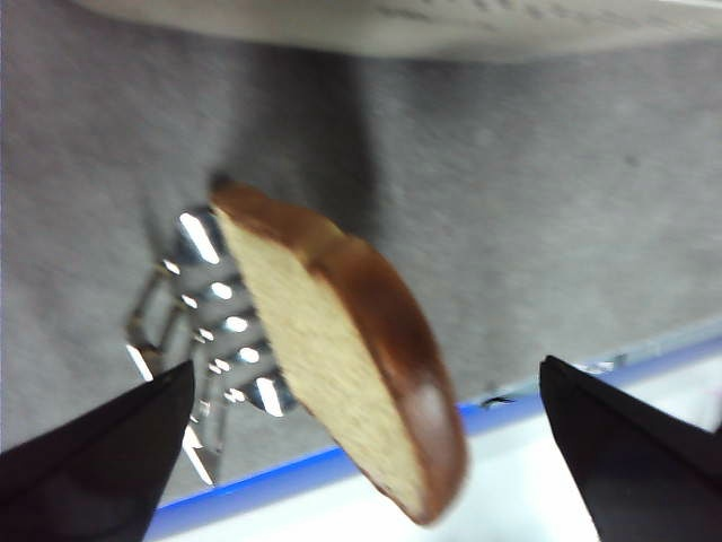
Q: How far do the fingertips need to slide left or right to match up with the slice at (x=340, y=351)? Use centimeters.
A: left by 1.0
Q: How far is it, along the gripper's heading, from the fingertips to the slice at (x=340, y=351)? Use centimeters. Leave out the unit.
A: 3.5
